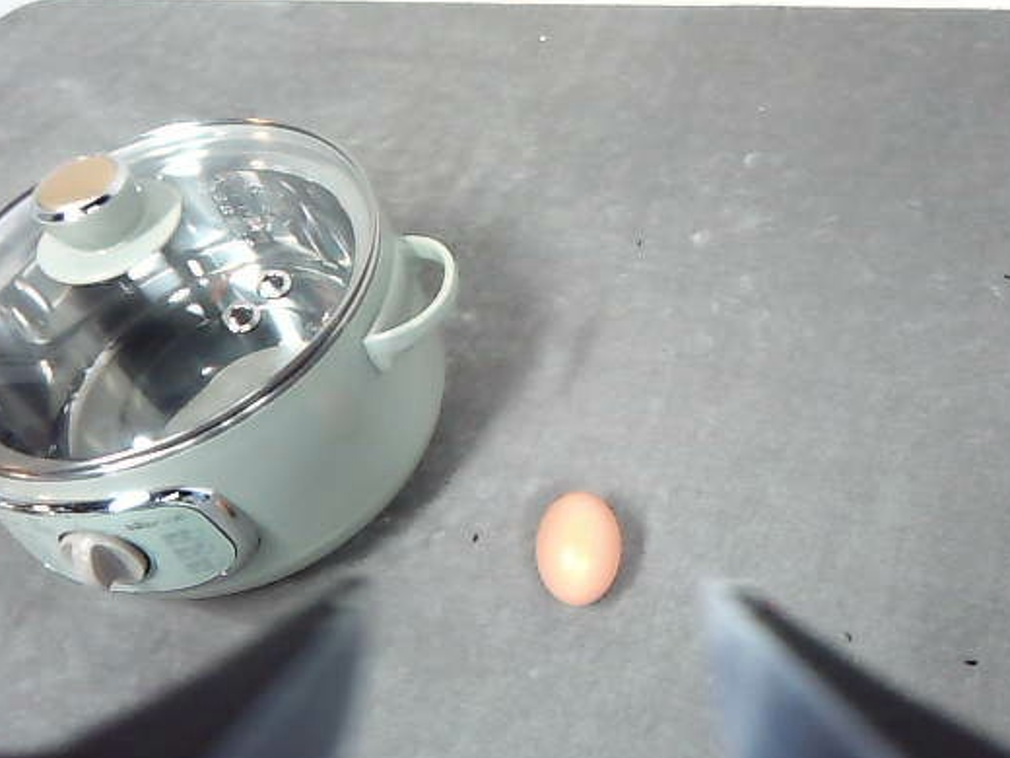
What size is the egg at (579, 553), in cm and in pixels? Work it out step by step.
True size ≈ 5.6 cm
Opposite edges: (579, 492), (579, 605)
Size in pixels = 605 − 492 = 113 px
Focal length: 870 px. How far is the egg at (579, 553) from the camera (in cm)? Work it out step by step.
Distance = focal length × true size / size in pixels = 870 × 5.6 / 113 = 43.1 cm
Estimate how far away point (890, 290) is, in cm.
51.9
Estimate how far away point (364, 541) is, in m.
0.481
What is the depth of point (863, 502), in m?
0.443
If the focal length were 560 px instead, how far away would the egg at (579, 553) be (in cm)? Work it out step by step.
Distance = focal length × true size / size in pixels = 560 × 5.6 / 113 = 27.8 cm
